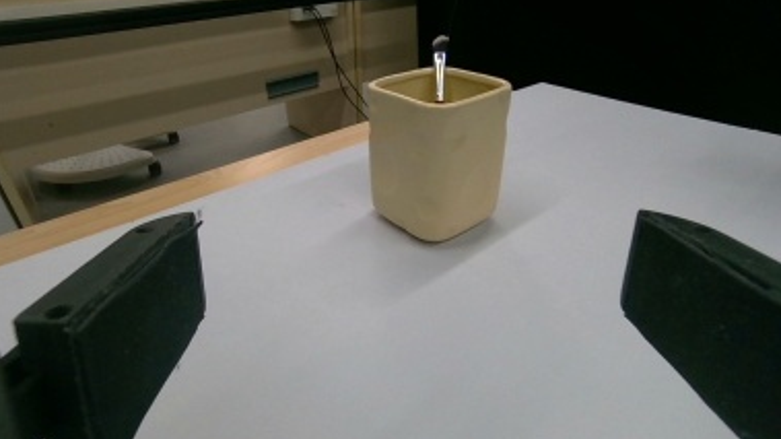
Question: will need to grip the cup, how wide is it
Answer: Just about 10 cm.

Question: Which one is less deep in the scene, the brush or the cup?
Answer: The cup is in front.

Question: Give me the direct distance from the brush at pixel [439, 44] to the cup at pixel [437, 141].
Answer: I'd say 11 cm.

